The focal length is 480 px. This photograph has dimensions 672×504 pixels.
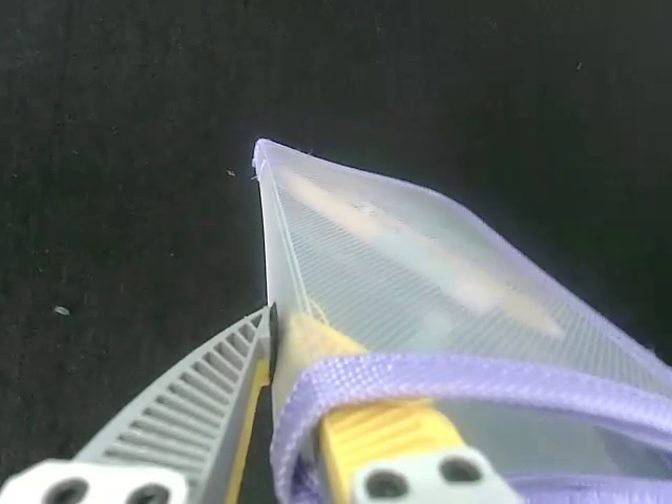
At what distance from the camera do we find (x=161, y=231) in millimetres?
276

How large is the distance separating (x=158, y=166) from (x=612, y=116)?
0.297 m

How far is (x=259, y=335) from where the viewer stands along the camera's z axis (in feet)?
0.383

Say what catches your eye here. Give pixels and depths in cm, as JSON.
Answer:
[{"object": "pouch", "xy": [420, 285], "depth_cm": 21.0}]

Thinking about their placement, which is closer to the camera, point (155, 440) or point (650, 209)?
point (155, 440)

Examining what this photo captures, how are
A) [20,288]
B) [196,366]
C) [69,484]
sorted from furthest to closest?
[20,288] > [196,366] > [69,484]

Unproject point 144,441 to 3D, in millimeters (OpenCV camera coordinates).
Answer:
(-31, 33, 82)

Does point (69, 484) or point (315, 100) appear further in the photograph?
point (315, 100)

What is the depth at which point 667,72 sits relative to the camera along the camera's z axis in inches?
13.01

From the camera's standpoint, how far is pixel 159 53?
28.0 centimetres

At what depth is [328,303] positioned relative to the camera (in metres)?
0.179

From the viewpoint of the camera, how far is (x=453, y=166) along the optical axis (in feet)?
0.997

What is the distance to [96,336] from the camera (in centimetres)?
26.8

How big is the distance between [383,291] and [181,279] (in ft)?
0.437

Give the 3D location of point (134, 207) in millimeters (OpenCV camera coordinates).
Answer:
(-109, -22, 274)

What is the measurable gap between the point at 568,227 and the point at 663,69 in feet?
0.439

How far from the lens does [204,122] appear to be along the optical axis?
0.926 ft

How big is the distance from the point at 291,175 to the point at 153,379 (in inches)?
5.46
